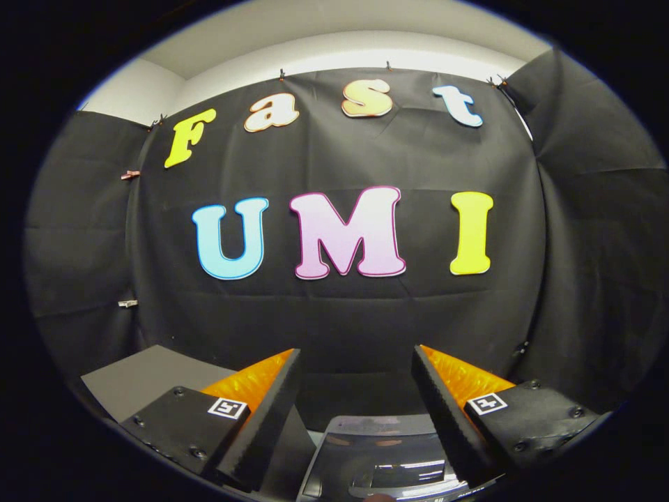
I need to know: is the spot at pixel (x=324, y=402) nearer the camera than the spot at pixel (x=529, y=257) is? Yes or no?

No

Would you say the spot at pixel (x=389, y=297) lies more than 2000 mm from where the camera is? Yes or no?

No

How long would a straight line from the spot at pixel (x=529, y=257) to the spot at pixel (x=452, y=219) be in millimetres? No need to be exact.

~398 mm

does the camera sit more than 1600 mm from the spot at pixel (x=493, y=153)
Yes or no?

No

The spot at pixel (x=452, y=219): less than 1000 mm from camera? Yes or no?

Yes

Estimate depth: the spot at pixel (x=234, y=205). [millimetres] No need to be exact.

~789 mm

